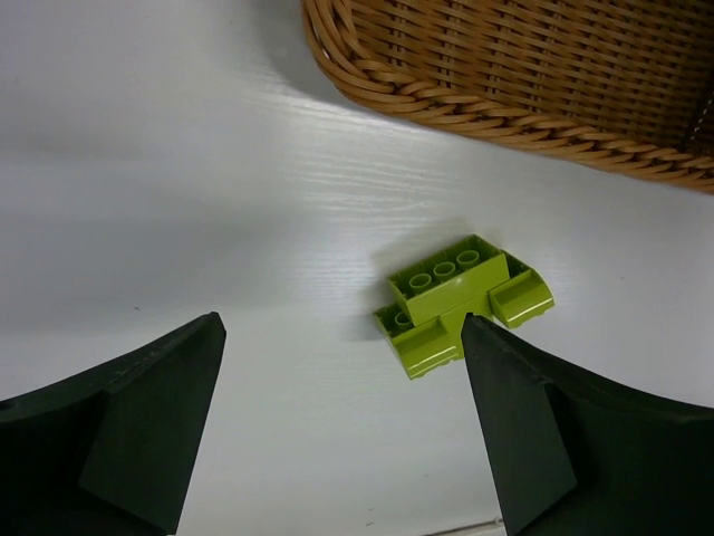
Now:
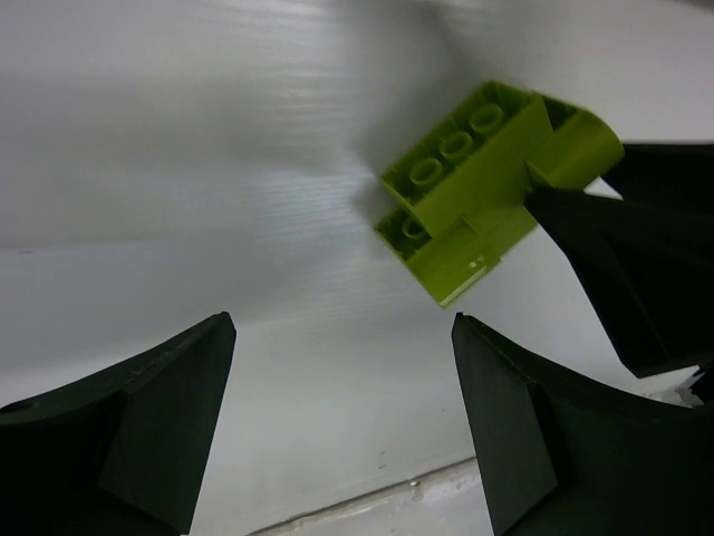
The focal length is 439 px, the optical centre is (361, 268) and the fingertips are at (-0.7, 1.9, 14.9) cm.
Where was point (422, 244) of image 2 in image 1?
[406, 329]
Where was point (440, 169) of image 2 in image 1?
[430, 281]
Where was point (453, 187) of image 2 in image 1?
[437, 294]
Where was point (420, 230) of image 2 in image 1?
[407, 320]
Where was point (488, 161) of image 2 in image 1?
[463, 284]
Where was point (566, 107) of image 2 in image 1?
[521, 265]
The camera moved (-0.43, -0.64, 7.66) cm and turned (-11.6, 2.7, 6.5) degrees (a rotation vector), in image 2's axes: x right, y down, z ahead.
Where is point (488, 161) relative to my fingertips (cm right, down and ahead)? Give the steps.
Same point in image 1: (463, 284)
Lens distortion: small
Without the rotation = (463, 284) rotated by (11.6, -2.7, -6.5) degrees = (439, 184)
Disparity in x = 439 - 488 = -49 px
Pixels from centre = 439 - 361 = 78 px
Depth = (focal length * move right - pixels from centre * move ahead) / disparity = (439 * (-0.43) - 78 * 7.66) / (-49) = (-188.77 - 597.48) / (-49) = -786.25 / (-49) = 16.0 cm
Right of the camera = (x - centre x) * depth / focal length = (488 - 361) * 16.0 / 439 = 4.6 cm
Down from the camera = (y - centre y) * depth / focal length = (161 - 268) * 16.0 / 439 = -3.9 cm
Offset = (right, down, depth) - fingertips = (4.6, -3.9, 16.0) - (-0.7, 1.9, 14.9) = (5.3, -5.8, 1.1) cm
Is that point where the fingertips would close? no
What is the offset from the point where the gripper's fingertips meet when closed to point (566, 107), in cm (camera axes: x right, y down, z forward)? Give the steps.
Same point in image 1: (521, 265)
Lens distortion: small
Without the rotation = (521, 265) rotated by (11.6, -2.7, -6.5) degrees = (495, 158)
Disparity in x = 495 - 566 = -71 px
Pixels from centre = 495 - 361 = 134 px
Depth = (focal length * move right - pixels from centre * move ahead) / disparity = (439 * (-0.43) - 134 * 7.66) / (-71) = (-188.77 - 1026.44) / (-71) = -1215.21 / (-71) = 17.1 cm
Right of the camera = (x - centre x) * depth / focal length = (566 - 361) * 17.1 / 439 = 8.0 cm
Down from the camera = (y - centre y) * depth / focal length = (107 - 268) * 17.1 / 439 = -6.3 cm
Offset = (right, down, depth) - fingertips = (8.0, -6.3, 17.1) - (-0.7, 1.9, 14.9) = (8.7, -8.2, 2.2) cm
Is that point where the fingertips would close? no
